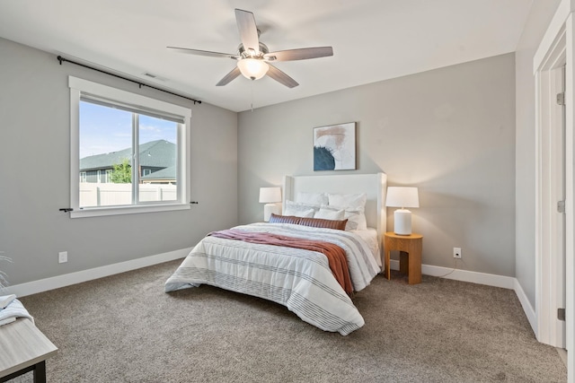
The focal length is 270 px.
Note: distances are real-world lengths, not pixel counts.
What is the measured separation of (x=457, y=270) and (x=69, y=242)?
15.4 feet

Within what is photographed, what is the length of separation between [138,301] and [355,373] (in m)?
2.17

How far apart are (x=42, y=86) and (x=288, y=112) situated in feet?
10.7

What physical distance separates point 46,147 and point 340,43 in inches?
134

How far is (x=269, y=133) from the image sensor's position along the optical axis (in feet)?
16.6

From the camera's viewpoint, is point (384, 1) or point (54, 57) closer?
point (384, 1)

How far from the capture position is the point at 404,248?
3248 mm

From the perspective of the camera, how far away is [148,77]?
373 cm

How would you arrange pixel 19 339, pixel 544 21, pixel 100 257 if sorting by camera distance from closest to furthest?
pixel 19 339, pixel 544 21, pixel 100 257

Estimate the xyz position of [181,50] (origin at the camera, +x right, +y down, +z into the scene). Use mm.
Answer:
(-934, -1237, 2393)

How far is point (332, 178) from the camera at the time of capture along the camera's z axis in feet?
13.8

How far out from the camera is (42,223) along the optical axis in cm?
301

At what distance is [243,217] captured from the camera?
5418mm

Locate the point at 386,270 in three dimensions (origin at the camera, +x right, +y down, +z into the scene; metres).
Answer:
(1.25, 0.99, 3.43)

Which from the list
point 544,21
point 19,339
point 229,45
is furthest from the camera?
point 229,45

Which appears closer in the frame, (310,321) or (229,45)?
(310,321)

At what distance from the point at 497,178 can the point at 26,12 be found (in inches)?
194

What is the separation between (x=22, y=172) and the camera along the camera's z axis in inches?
113

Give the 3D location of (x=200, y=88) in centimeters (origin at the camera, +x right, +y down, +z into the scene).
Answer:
(-131, -156, 412)

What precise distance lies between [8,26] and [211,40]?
1846 millimetres

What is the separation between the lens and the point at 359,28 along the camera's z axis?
2.60 metres

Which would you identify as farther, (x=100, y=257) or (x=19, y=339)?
(x=100, y=257)

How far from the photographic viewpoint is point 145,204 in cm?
400
